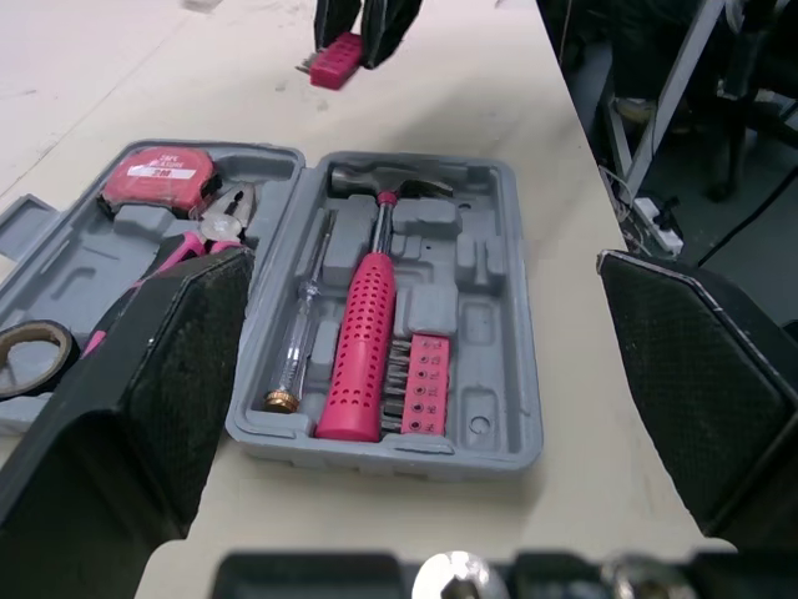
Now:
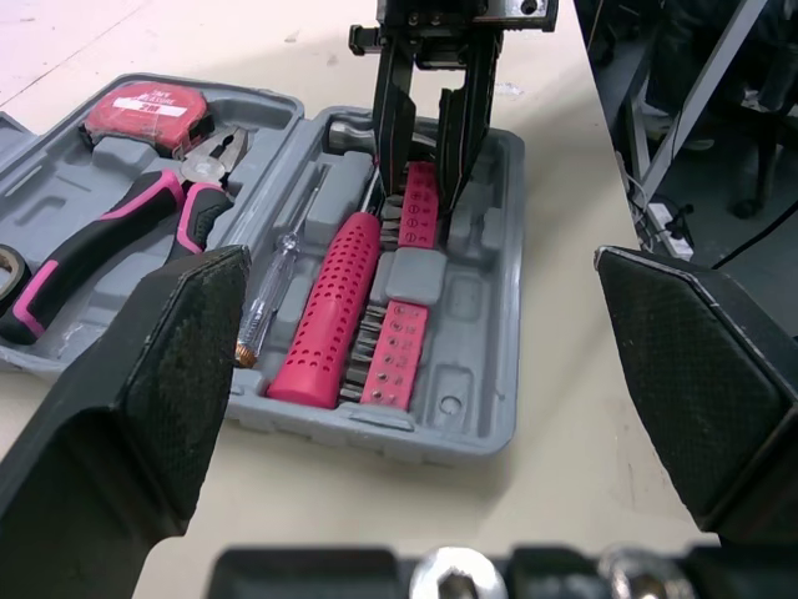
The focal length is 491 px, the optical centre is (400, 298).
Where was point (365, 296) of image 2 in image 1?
[390, 332]
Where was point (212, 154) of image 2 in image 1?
[227, 211]
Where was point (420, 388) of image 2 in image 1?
[451, 413]
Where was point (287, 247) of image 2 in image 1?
[310, 293]
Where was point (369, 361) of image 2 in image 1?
[403, 393]
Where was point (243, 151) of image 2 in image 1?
[254, 205]
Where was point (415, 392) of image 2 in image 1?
[448, 417]
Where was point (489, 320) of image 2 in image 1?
[505, 342]
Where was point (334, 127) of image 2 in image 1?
[336, 173]
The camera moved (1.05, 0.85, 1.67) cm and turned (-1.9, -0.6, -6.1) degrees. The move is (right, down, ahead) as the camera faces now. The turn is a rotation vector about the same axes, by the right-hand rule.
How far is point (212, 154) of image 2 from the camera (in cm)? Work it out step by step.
In image 1: (227, 211)
Lens distortion: small
Corrected for the turn = (227, 211) rotated by (1.9, 0.6, 6.1) degrees = (243, 177)
Shift in x = 243 - 212 = 31 px
Pixels from centre = 243 - 400 = -157 px
Depth = (focal length * move right - pixels from centre * move ahead) / shift = (491 * 1.05 - (-157) * 1.67) / 31 = (515.55 - (-262.19)) / 31 = 777.74 / 31 = 25.1 cm
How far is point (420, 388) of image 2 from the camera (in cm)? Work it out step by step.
In image 1: (451, 413)
Lens distortion: small
Corrected for the turn = (451, 413) rotated by (1.9, 0.6, 6.1) degrees = (444, 401)
Shift in x = 444 - 420 = 24 px
Pixels from centre = 444 - 400 = 44 px
Depth = (focal length * move right - pixels from centre * move ahead) / shift = (491 * 1.05 - 44 * 1.67) / 24 = (515.55 - 73.48) / 24 = 442.07 / 24 = 18.4 cm
